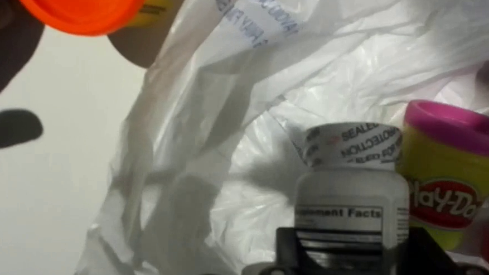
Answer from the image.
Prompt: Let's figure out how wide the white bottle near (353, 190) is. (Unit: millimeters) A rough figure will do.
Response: About 43 mm across.

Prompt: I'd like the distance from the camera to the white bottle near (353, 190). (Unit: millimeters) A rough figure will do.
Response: 152 mm from the camera.

